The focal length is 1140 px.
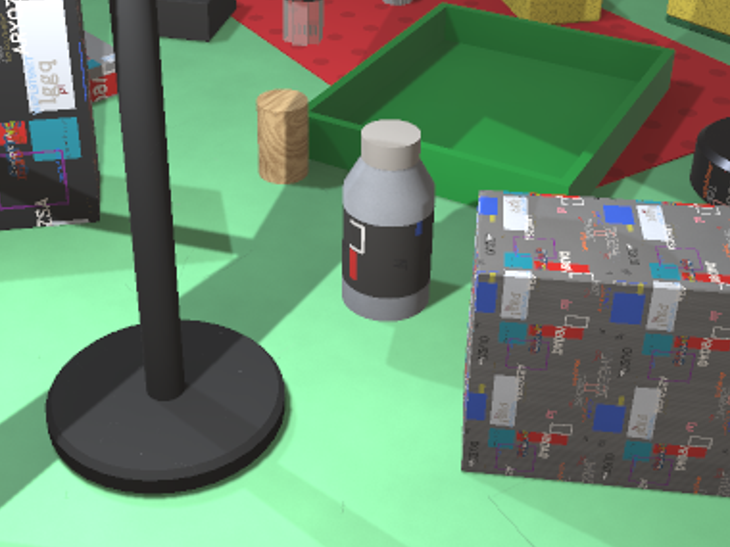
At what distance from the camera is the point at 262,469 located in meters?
0.515

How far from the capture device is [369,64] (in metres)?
0.795

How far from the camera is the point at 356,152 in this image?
0.722m

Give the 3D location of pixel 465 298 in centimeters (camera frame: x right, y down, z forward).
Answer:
(5.4, 1.3, 62.4)

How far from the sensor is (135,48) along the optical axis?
0.427 metres

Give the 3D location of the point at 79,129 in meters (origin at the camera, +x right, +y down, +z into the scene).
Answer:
(-0.164, -0.082, 0.640)

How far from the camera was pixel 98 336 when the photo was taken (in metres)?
0.588

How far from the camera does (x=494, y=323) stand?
0.469m

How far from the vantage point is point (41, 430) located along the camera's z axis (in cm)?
53.0

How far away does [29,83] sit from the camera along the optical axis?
0.618m

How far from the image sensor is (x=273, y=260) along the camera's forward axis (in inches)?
25.58

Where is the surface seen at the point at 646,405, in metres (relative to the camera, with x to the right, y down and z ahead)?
(0.116, 0.054, 0.486)
